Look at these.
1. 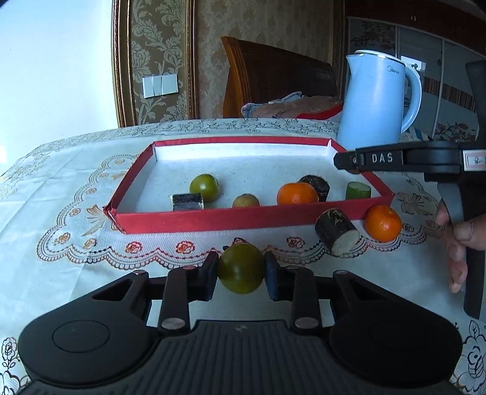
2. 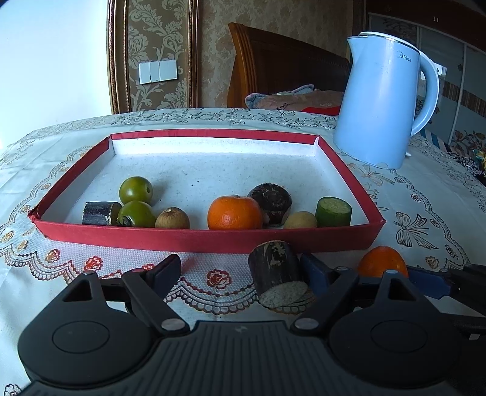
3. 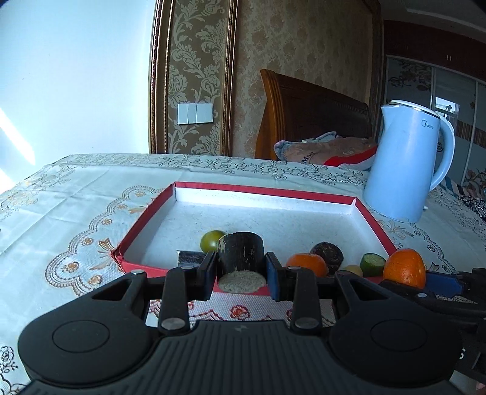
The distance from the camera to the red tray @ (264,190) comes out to 36.6 cm.
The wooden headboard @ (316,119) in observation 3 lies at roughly 144.1 cm from the camera.
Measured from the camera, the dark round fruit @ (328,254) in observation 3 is 23.9 cm away.
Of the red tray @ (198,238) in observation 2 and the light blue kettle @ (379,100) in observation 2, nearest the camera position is the red tray.
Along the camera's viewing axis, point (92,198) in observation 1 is 27.0 cm out.
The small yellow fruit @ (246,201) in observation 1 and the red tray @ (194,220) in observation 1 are 5.5 cm apart.
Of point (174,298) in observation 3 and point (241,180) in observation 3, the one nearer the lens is point (174,298) in observation 3.
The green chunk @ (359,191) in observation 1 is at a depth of 24.3 cm.
